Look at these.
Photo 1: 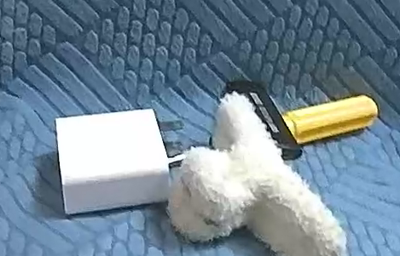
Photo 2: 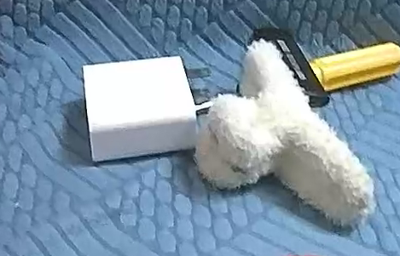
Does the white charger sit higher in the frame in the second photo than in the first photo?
yes
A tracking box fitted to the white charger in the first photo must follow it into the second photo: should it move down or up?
up
